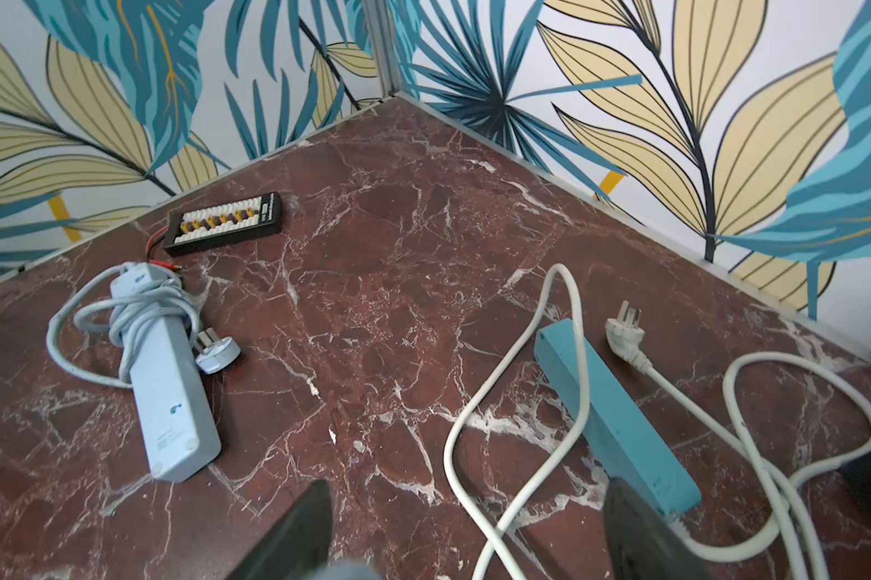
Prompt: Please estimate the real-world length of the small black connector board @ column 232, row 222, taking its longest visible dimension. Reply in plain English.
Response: Estimated 0.150 meters.

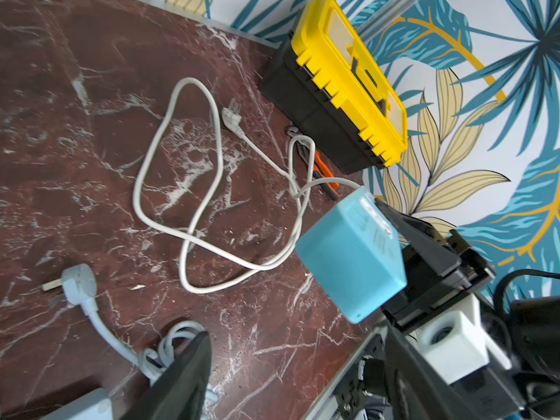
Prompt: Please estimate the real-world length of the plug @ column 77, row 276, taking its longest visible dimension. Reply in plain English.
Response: Estimated 0.050 meters.

